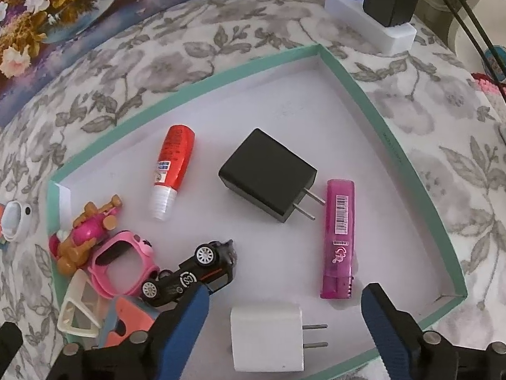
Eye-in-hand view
Prompt: In the camera's frame, what displacement brings the magenta lighter at (x=338, y=238) to where the white charger at (x=266, y=338) is? Give left/right, up/down and forward/back. (in mm)
Response: left: 45; down: 55; back: 27

Prompt: Which way across the photo must the pink watch be dragged so that it reaches the teal-rimmed white tray at (x=403, y=165)? Answer right or left.
Response: right

Prompt: Which direction, right or left, would a robot push the red glue tube to get it to the black charger at (x=267, y=175)?
Response: right

Prompt: With the gripper camera view in mind, would the magenta lighter be narrower than 50mm? (Y/N)
Response: Y

Prompt: The teal-rimmed white tray at (x=403, y=165) is where the black toy car has to end up. Which way does it move, left or right?
Response: right

Prompt: Assuming the white charger at (x=266, y=338) stays put, should the teal-rimmed white tray at (x=403, y=165) be carried down or up in the picture to reach it?
Response: down

Prompt: Hey, in this wrist-cam shot, is the teal-rimmed white tray at (x=403, y=165) down or up from the black toy car?
Response: up

Prompt: In the image, should the magenta lighter move up or down to reach the red glue tube?
Response: up

